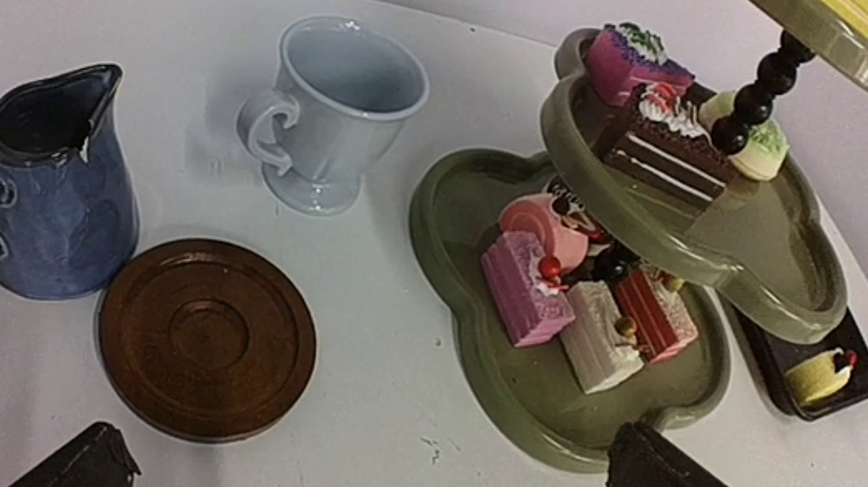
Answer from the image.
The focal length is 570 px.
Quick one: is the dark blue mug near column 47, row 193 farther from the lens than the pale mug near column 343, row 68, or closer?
closer
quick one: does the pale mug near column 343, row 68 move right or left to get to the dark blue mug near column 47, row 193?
left
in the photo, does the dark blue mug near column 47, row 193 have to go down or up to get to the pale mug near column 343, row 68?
up
